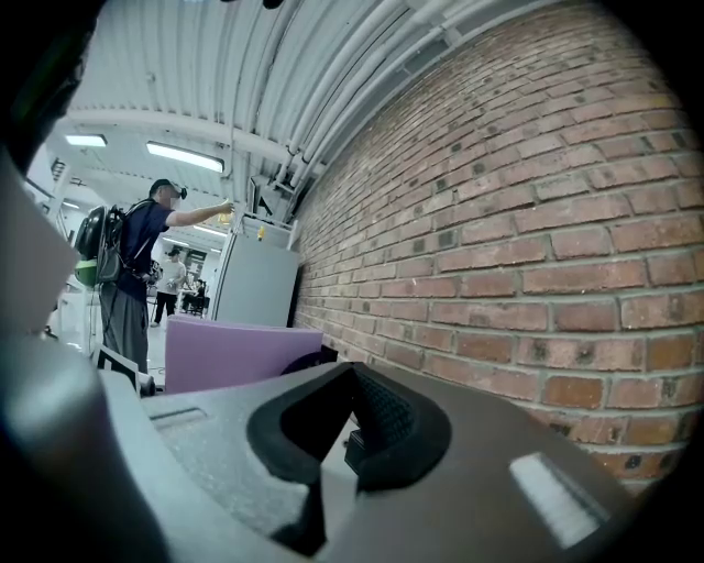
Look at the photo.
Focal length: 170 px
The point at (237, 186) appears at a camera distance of 240 cm.
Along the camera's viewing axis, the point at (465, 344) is 28 cm out.
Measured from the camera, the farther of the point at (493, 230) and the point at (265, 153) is the point at (265, 153).
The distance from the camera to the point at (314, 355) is 27 cm.
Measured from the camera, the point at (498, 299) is 25 cm away.
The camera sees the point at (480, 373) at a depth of 24 cm.
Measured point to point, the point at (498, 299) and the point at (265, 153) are 244 cm apart.
